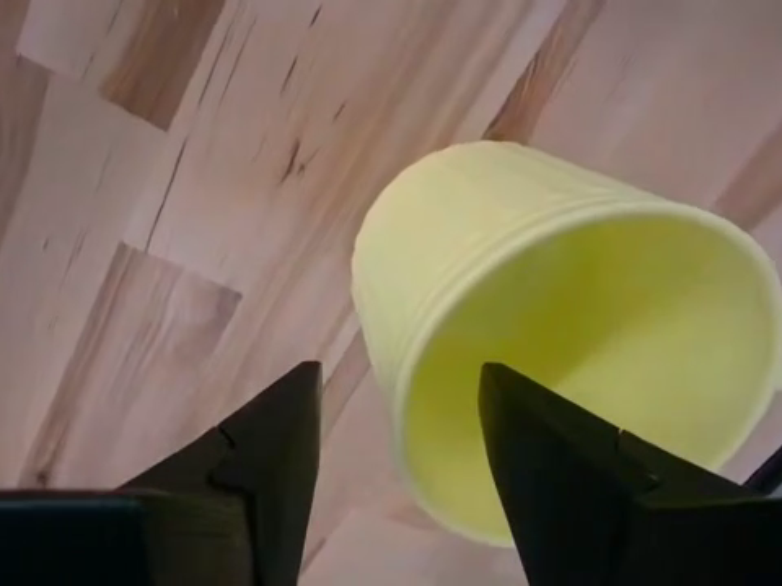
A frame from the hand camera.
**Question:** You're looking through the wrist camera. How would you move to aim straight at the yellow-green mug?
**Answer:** right by 0.4 inches, then up by 1.1 inches

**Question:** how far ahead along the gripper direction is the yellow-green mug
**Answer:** 0.4 inches

